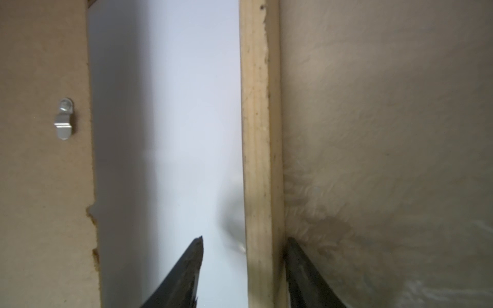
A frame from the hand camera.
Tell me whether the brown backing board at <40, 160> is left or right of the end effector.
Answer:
left
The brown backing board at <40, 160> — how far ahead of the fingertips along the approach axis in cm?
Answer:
1.9
